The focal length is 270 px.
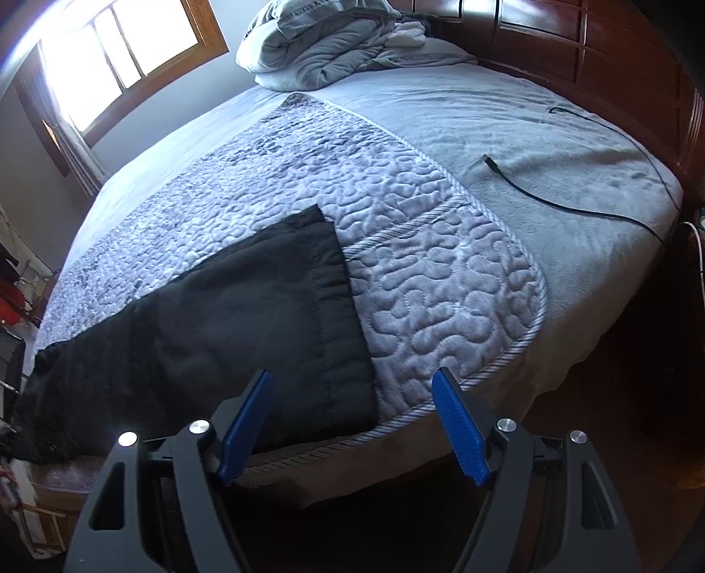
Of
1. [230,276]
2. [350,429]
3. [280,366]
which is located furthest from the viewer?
[230,276]

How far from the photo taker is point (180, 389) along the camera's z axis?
0.700ft

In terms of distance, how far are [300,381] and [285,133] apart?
55.4 centimetres

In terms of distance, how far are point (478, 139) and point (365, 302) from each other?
0.330m

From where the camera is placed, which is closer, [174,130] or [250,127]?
[250,127]

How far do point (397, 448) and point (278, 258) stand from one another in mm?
220

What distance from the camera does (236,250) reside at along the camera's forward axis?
0.296 metres

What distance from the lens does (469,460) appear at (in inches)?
2.70

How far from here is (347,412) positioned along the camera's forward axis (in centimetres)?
18.3

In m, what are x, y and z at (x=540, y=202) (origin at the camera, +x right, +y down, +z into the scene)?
(0.229, -0.119, 0.255)

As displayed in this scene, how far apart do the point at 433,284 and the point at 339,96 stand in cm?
65.7

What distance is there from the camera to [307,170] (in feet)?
1.211

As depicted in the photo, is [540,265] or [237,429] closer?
[237,429]

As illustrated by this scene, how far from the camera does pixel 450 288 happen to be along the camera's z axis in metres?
0.222

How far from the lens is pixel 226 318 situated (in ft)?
0.803

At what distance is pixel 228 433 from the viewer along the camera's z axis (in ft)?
0.232

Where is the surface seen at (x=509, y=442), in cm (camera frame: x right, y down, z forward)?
(4.7, 4.3, 6.2)

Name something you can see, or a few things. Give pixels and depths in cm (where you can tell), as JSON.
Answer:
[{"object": "dark wooden headboard", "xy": [617, 57]}, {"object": "quilted bed cover", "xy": [396, 229], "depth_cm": 27.1}, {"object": "black cable", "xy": [573, 210]}]
